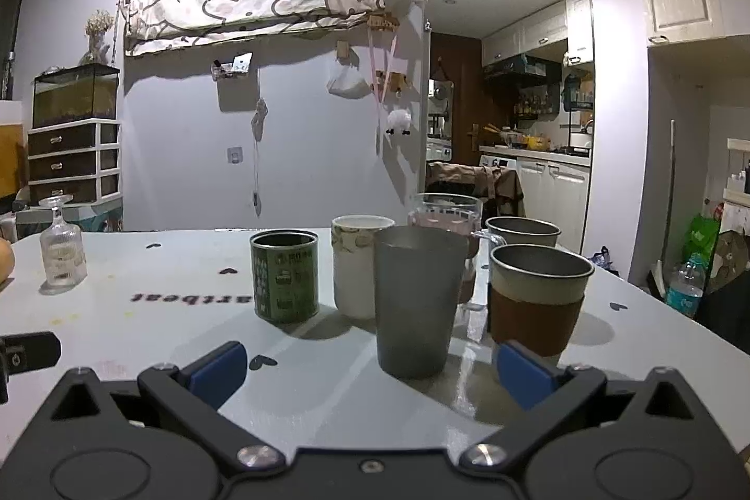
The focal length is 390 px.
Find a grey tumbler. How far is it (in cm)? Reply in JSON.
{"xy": [418, 263], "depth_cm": 26.8}
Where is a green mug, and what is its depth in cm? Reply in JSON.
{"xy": [284, 256], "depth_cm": 37.0}
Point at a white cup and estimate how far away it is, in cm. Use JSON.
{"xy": [354, 233], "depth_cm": 36.3}
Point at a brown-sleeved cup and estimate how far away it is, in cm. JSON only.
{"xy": [537, 294], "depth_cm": 25.0}
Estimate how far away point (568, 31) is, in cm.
183.1
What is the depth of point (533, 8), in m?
2.125
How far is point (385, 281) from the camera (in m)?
0.285
